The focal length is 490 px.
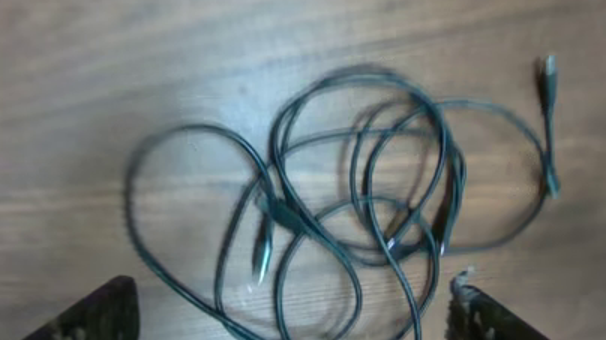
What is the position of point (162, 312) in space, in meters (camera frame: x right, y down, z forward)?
(-0.096, 0.097, 0.341)

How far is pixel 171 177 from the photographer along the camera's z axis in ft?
1.11

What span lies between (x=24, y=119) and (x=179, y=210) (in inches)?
4.59

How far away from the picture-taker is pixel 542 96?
40.6cm

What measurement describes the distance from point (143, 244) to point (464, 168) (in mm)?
247

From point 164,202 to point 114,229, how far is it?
37 mm

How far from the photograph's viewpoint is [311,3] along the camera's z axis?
1.166ft

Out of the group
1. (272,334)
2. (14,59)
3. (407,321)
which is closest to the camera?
(14,59)

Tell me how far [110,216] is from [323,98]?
0.17 metres

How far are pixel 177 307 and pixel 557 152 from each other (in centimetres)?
32.9

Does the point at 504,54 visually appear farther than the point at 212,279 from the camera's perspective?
Yes

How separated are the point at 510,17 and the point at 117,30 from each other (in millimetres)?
309

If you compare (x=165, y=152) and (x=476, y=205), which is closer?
(x=165, y=152)

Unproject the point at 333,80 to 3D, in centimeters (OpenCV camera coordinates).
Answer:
(2.3, -6.8, 36.2)

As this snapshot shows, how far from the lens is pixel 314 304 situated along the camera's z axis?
367mm

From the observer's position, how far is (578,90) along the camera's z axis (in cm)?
41.5

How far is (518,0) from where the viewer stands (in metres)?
0.40

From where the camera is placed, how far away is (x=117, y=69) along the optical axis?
32.6cm

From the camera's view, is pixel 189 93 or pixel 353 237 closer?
pixel 189 93

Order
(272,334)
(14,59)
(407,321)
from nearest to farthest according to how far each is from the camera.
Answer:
(14,59)
(272,334)
(407,321)

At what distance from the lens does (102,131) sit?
1.069 feet

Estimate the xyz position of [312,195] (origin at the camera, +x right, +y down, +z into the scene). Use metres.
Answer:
(0.007, 0.018, 0.363)

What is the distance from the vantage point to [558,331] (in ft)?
1.38
